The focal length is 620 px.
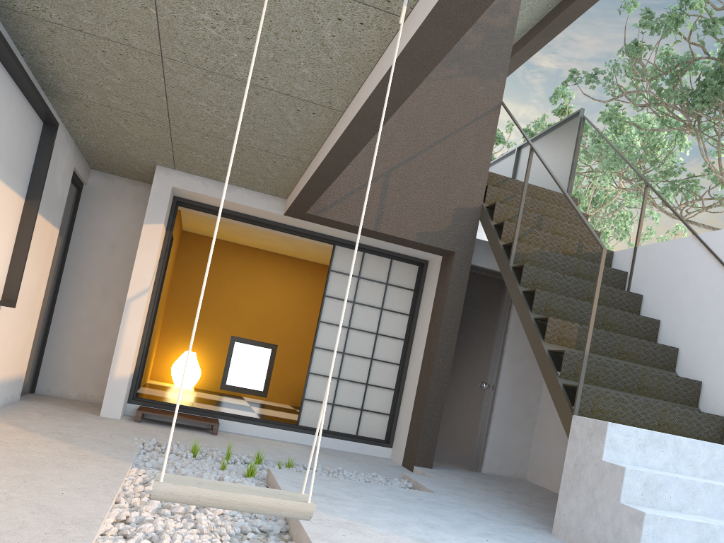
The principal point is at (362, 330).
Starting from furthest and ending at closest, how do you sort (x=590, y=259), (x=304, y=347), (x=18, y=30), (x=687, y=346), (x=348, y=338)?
(x=304, y=347) > (x=348, y=338) > (x=590, y=259) > (x=687, y=346) > (x=18, y=30)

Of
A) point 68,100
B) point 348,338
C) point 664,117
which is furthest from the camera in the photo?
point 664,117

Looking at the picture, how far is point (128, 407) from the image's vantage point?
5618mm

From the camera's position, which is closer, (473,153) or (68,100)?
(68,100)

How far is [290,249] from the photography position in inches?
327

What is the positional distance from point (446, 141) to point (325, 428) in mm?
2971

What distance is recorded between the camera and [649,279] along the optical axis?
511 centimetres

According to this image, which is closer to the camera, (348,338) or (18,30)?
(18,30)

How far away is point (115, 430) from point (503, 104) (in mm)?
4433

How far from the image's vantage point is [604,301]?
503cm

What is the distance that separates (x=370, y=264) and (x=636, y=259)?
2.48m

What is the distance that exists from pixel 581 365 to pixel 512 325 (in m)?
2.41

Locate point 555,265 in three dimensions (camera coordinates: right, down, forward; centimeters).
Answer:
(161, -54, 519)

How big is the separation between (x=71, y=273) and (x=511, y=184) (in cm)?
434

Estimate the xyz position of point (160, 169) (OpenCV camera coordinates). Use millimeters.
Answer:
(-1736, -1386, 5368)

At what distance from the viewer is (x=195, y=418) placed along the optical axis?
554 centimetres

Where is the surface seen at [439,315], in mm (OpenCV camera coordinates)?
(717, -137, 5782)

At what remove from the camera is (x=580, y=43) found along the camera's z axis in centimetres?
1862

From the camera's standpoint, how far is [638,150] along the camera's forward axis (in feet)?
26.3

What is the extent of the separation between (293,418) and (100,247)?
2695 mm

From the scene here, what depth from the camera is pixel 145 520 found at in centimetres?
272

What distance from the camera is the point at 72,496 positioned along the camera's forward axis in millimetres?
2770
